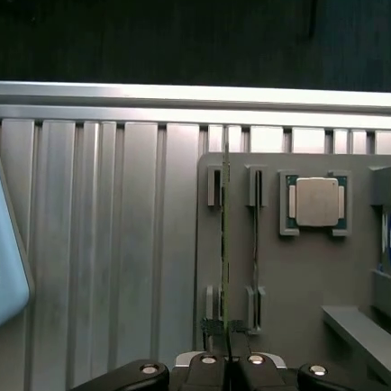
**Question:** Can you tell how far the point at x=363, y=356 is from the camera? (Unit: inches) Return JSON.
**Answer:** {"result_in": 9.4}

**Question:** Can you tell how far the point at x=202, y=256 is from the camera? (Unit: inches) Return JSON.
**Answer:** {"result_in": 13.0}

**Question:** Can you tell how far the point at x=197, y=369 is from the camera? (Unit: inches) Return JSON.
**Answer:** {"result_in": 4.0}

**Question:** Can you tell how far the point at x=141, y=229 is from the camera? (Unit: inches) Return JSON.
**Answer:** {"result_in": 13.3}

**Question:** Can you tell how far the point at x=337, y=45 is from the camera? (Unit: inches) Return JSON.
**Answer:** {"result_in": 46.3}

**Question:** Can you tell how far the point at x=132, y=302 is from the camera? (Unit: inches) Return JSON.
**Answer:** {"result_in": 13.2}

